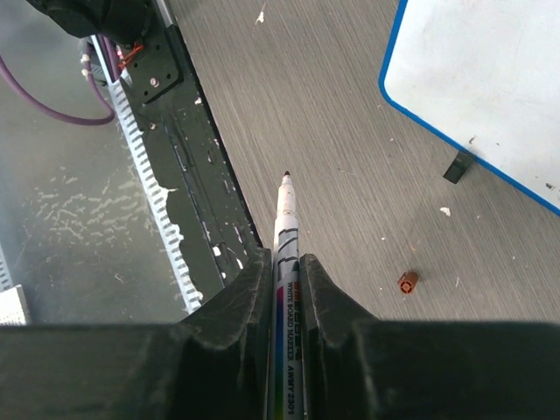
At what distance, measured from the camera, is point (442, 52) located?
0.864ft

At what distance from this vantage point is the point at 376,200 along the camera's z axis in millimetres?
366

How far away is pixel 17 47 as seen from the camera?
0.60 m

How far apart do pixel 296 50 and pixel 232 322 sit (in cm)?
36.9

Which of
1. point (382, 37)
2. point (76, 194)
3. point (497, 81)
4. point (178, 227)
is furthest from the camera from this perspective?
point (76, 194)

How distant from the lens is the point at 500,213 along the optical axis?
0.32 metres

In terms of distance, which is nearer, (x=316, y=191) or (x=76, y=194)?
(x=316, y=191)

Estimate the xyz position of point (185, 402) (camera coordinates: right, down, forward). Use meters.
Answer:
(-0.011, 0.022, 0.043)

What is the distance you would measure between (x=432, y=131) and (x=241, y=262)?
24.7cm

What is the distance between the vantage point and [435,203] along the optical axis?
34.2 cm

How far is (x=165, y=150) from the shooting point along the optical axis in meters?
0.48

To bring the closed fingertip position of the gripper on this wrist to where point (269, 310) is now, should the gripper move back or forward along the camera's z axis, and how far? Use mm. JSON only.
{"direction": "back", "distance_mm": 32}

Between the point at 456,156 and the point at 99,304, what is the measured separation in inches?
19.76

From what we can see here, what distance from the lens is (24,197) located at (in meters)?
0.61

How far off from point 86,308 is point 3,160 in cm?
29.0

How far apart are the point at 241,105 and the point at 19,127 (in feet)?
1.34

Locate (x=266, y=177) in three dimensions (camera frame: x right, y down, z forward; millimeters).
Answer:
(-14, -36, 419)

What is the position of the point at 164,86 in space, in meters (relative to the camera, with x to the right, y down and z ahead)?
(-0.140, -0.151, 0.466)

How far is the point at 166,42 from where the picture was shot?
459mm

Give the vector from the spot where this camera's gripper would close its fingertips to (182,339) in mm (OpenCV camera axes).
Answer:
(-13, -7, -110)

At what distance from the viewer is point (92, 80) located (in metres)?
0.52

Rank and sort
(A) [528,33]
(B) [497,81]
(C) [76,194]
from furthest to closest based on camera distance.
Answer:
(C) [76,194], (B) [497,81], (A) [528,33]

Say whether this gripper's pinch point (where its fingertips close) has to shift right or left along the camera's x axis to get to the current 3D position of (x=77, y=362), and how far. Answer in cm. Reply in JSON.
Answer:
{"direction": "left", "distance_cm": 2.0}

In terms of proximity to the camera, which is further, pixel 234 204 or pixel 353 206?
pixel 234 204

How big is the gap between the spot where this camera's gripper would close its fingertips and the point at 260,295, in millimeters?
51

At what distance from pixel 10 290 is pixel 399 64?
2.165 feet

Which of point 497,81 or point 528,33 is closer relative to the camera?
point 528,33
